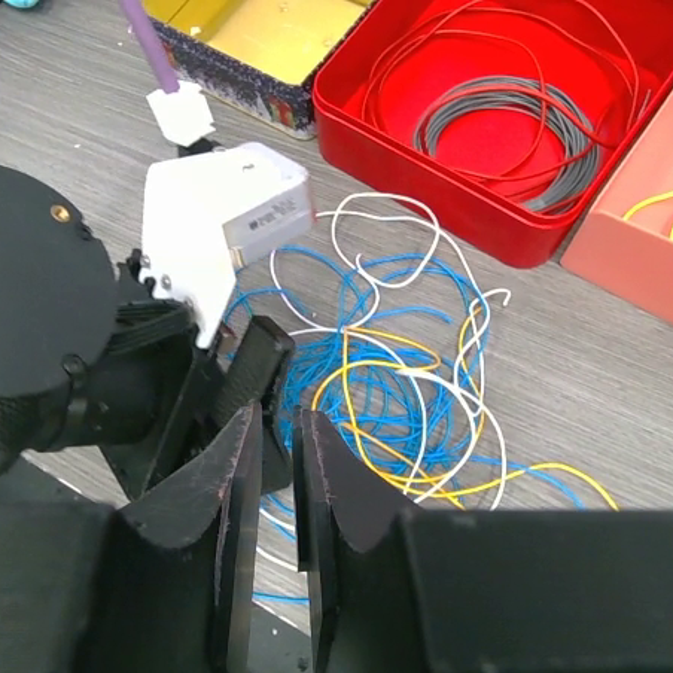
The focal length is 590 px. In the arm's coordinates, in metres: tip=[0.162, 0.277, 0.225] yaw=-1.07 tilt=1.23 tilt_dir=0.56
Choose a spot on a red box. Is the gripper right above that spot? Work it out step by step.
Red box: at (663, 30)
Going straight down, the gripper lands at: (342, 507)
Error right in the picture ≈ 0.216 m
Error up in the picture ≈ 0.293 m
Picture right, in the arm's axes = (cos(yaw), sin(yaw)) = (cos(-1.07), sin(-1.07)) = (0.480, -0.877)
Picture up, in the arm's axes = (-sin(yaw), cos(yaw)) = (0.877, 0.480)
Move = error right × picture right + error up × picture up = 0.216 × (0.480, -0.877) + 0.293 × (0.877, 0.480) = (0.361, -0.049) m
New position = tip + move = (0.162, 0.277) + (0.361, -0.049) = (0.523, 0.228) m
Distance to move = √(0.361² + (-0.049)²) = 0.364 m
Lined up (within 0.02 m)? 0.364 ≥ 0.02, so no
